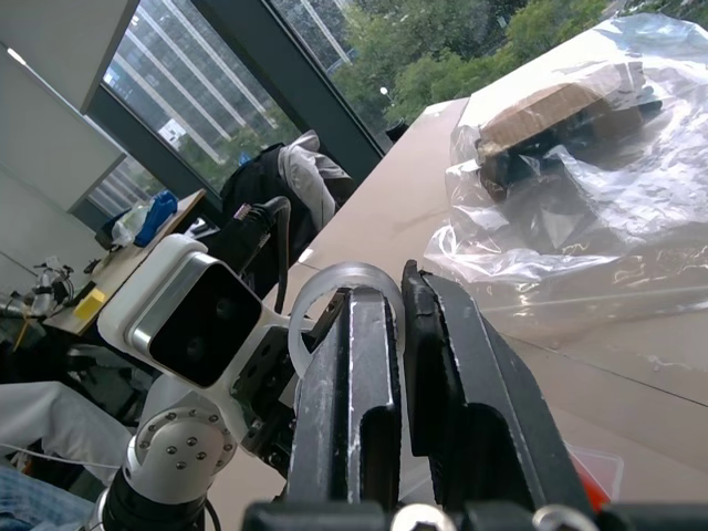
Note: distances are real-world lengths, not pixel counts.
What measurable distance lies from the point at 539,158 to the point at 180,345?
0.351 m

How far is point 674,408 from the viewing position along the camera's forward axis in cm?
23.9

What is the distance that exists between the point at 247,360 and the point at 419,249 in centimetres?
32.5

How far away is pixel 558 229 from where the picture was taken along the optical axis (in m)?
0.345

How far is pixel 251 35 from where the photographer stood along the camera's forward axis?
1.154 meters

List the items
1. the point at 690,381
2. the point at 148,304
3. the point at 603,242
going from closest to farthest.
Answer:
the point at 148,304
the point at 690,381
the point at 603,242

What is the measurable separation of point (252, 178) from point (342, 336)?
102.5 cm

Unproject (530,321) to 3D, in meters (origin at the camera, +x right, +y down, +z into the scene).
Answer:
(0.134, 0.041, 0.323)

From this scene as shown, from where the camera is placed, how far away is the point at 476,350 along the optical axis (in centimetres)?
6.8

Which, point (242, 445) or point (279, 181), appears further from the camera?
point (279, 181)

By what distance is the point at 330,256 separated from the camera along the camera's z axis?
628 mm

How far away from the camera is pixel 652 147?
32.7 centimetres

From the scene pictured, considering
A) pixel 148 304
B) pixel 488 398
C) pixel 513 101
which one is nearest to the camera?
pixel 488 398

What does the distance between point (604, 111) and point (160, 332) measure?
0.382m

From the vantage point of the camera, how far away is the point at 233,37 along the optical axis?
1.146 metres

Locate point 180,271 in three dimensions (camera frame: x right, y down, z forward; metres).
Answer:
(-0.062, 0.002, 0.162)

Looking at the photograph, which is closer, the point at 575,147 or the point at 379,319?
the point at 379,319

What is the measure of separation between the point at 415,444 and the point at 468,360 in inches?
0.70

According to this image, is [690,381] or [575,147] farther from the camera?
[575,147]

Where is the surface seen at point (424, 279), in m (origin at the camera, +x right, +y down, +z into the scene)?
(0.015, 0.003, 0.089)

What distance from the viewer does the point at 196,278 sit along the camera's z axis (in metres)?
0.161

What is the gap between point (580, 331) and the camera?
0.300 meters

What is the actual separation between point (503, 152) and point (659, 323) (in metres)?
0.205
